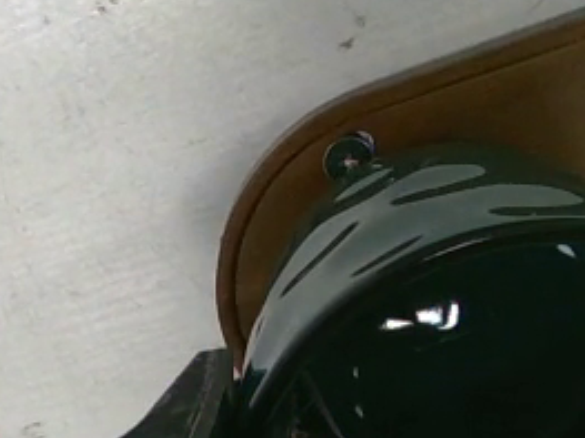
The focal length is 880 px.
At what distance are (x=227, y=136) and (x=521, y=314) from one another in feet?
0.281

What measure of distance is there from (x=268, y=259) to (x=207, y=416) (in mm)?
98

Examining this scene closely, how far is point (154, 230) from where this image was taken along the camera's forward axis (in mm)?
233

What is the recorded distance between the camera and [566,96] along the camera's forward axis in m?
0.197

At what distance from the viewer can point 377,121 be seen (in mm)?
199

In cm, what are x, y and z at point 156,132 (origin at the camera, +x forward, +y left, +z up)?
(22.6, 3.5, 2.2)

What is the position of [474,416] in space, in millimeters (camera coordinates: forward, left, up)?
(198, -42, -45)

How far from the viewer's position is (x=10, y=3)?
0.708 feet

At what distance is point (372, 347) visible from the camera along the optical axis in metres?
0.197

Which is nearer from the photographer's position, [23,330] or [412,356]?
[412,356]

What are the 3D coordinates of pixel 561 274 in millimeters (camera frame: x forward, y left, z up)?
(191, -59, -12)

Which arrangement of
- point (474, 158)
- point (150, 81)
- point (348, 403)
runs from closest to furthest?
point (474, 158) → point (348, 403) → point (150, 81)

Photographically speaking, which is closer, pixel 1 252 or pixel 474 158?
pixel 474 158

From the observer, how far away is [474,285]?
0.194 meters

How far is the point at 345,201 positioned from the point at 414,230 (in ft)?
0.171

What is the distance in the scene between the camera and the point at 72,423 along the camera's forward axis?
0.250 metres

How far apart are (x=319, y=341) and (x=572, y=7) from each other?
14.1 cm

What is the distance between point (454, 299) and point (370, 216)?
0.057m

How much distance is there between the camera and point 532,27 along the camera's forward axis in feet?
0.678

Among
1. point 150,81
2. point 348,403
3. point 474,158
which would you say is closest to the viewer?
point 474,158

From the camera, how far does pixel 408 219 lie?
13.3 centimetres

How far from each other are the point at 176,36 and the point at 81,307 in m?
0.078
